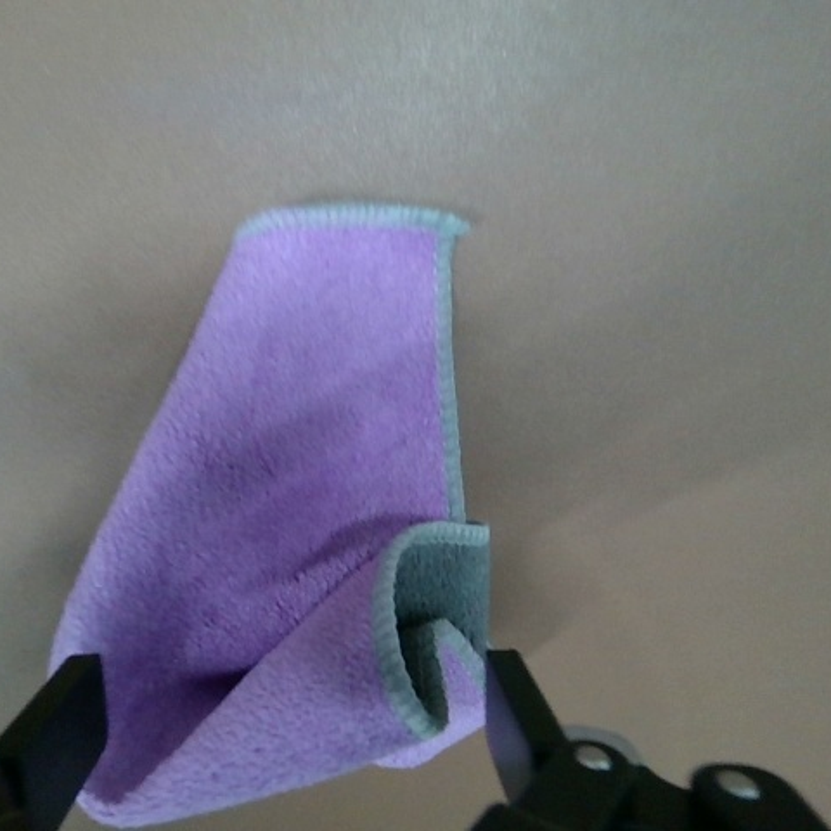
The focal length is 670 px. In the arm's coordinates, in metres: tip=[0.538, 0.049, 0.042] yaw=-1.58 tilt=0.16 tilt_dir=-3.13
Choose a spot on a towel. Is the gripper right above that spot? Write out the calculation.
Towel: at (277, 598)
Going straight down, the gripper lands at: (297, 662)
Error right in the picture ≈ -0.007 m
Error up in the picture ≈ 0.002 m
Picture right, in the arm's axes = (cos(yaw), sin(yaw)) = (cos(-1.58), sin(-1.58)) = (-0.009, -1.000)
Picture up, in the arm's axes = (-sin(yaw), cos(yaw)) = (1.000, -0.009)
Move = error right × picture right + error up × picture up = -0.007 × (-0.009, -1.000) + 0.002 × (1.000, -0.009) = (0.002, 0.007) m
Goal = tip + move = (0.538, 0.049) + (0.002, 0.007) = (0.540, 0.056) m
Distance to move = √(0.002² + 0.007²) = 0.007 m
Lined up (within 0.02 m)? 0.007 < 0.02, so yes
